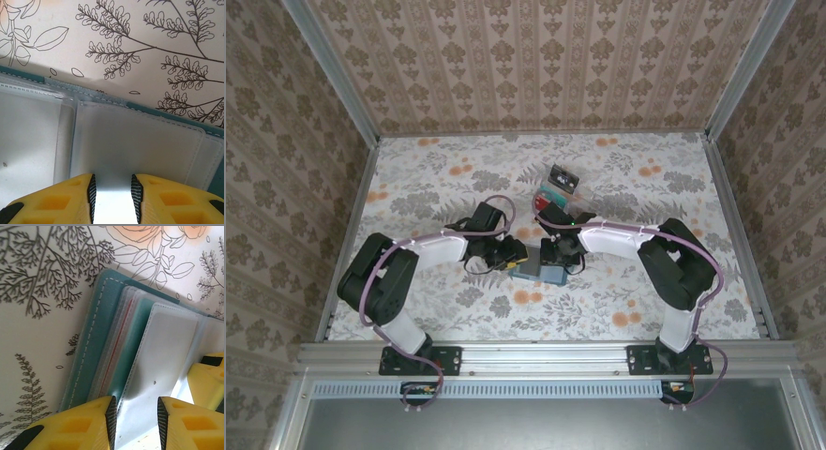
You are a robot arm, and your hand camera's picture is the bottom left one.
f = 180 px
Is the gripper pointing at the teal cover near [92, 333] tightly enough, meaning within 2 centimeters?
No
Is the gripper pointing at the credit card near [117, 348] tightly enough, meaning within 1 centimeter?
No
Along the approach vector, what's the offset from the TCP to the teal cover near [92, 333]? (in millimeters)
9
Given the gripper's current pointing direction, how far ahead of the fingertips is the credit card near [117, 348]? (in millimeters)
9
